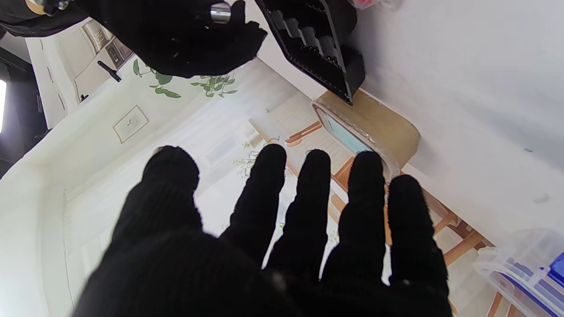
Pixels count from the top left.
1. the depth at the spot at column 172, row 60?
Around 0.225 metres
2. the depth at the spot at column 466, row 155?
Around 0.264 metres
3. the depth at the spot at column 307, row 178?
Around 0.132 metres
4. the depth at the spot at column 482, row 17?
Around 0.144 metres
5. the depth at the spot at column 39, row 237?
Around 0.765 metres
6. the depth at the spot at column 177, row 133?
Around 0.838 metres
